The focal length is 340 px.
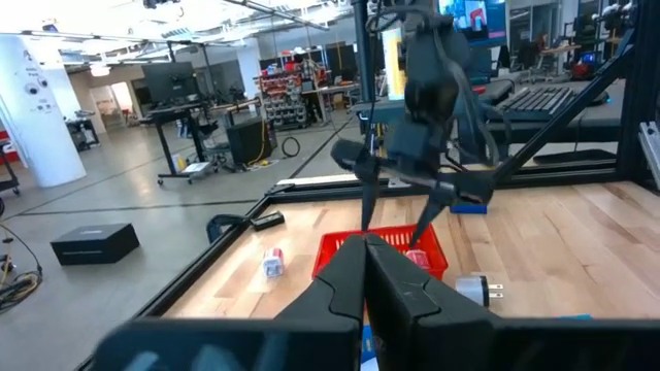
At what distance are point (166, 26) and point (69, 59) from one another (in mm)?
1455

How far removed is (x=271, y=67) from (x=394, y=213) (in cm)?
494.5

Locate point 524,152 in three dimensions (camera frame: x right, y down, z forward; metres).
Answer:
(0.373, -0.071, 0.647)

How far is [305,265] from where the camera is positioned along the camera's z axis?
0.516 meters

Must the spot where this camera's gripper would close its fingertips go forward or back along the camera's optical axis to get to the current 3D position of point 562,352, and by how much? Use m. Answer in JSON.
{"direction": "back", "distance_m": 0.074}

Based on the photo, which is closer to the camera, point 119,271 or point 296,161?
point 119,271

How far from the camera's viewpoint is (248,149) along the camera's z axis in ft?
14.290

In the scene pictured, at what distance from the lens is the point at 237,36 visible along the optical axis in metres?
4.997

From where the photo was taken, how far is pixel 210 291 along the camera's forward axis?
48.8cm

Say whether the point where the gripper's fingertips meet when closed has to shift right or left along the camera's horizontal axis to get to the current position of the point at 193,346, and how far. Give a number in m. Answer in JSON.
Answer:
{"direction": "left", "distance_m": 0.025}

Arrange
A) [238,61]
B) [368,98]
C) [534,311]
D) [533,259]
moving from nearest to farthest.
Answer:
[534,311], [533,259], [368,98], [238,61]

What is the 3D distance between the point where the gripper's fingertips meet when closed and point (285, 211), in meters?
0.628

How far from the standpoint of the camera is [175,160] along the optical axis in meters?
4.568

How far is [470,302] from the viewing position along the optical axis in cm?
6.3

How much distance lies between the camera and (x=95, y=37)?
4604 millimetres

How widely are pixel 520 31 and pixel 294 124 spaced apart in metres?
3.427

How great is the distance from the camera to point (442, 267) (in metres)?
0.379

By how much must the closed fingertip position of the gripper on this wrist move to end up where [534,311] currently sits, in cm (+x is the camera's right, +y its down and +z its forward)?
(20.5, 11.2, 24.3)

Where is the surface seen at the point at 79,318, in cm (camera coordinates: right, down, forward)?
(-144.0, 74.2, 187.9)

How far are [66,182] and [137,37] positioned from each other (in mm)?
2298

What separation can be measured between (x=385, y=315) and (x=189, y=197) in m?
3.869

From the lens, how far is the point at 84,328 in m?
1.802

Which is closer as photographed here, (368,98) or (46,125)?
(368,98)

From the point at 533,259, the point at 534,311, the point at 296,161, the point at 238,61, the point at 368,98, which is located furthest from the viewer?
the point at 238,61

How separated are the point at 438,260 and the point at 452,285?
0.155 ft

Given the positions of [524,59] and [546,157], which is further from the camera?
[524,59]

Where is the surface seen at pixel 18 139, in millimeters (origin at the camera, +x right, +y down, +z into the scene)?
(-4072, -634, 4275)
